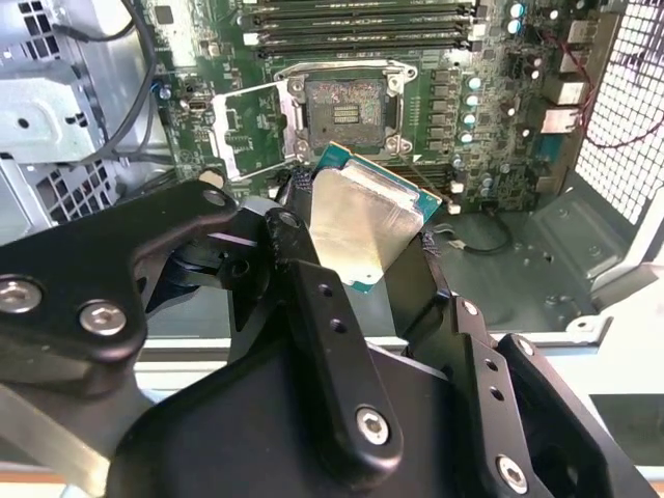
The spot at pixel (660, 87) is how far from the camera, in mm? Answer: 210 mm.
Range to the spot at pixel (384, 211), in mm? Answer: 143 mm.
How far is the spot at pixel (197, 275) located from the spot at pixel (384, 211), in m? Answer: 0.069 m.
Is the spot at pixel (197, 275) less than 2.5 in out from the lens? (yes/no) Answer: No.
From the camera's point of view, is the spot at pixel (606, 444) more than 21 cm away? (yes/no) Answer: No.
